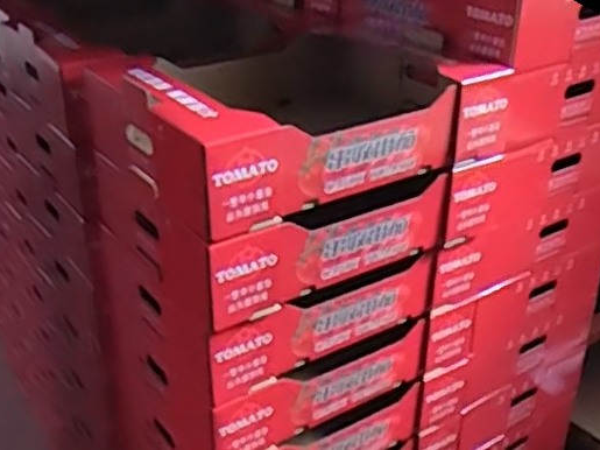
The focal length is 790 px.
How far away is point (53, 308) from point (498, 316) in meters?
0.737

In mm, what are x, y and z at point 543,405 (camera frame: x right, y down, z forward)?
(398, 295, 1288)

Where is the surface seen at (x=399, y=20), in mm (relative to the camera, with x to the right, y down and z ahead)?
(131, -270, 1040)

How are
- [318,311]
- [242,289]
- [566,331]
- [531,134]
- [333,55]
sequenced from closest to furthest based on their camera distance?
[242,289], [318,311], [531,134], [333,55], [566,331]

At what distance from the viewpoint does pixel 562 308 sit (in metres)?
1.195

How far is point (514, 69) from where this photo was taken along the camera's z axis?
2.914 feet

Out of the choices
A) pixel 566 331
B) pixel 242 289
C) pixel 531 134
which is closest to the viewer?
pixel 242 289

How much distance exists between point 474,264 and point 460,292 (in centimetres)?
4.1

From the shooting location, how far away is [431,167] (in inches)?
34.75

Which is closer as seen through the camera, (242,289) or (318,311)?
(242,289)

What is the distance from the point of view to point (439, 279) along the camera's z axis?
3.200ft

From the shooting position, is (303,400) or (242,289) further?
(303,400)

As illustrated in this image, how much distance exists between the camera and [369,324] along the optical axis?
0.943 meters

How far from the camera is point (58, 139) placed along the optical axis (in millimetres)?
1058

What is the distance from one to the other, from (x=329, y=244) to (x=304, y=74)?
328 mm

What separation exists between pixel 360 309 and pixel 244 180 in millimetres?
264

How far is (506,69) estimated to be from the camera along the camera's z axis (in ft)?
2.878

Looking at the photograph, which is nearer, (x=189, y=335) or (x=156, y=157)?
(x=156, y=157)

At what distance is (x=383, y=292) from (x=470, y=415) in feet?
1.111

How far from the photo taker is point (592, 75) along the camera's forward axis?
3.309 feet

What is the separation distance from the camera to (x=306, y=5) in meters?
1.173

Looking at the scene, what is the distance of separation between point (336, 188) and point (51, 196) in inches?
19.73

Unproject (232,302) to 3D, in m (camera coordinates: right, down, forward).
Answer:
(-0.068, 0.078, 0.785)
